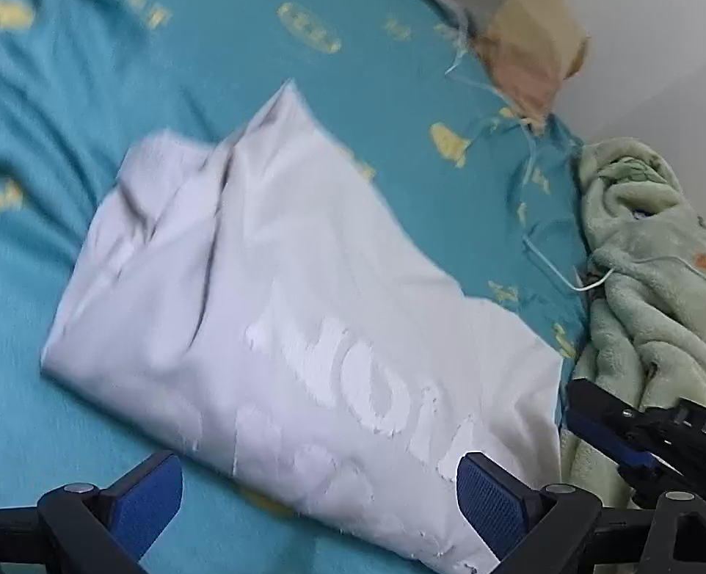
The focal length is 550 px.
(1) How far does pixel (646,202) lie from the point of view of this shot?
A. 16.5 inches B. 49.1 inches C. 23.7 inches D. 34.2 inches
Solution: D
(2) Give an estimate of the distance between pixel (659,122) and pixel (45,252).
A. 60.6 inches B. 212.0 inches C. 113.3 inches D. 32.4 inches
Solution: A
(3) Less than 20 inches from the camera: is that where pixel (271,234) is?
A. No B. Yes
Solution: B
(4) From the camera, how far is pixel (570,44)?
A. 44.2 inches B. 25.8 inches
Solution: A
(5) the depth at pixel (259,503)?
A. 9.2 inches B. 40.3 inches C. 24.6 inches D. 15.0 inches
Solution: A
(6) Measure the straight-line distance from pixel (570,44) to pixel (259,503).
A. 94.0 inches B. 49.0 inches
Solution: B
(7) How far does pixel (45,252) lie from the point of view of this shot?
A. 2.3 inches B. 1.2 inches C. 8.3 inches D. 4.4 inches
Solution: C
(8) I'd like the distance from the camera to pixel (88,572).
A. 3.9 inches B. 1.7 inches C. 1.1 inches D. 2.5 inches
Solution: D
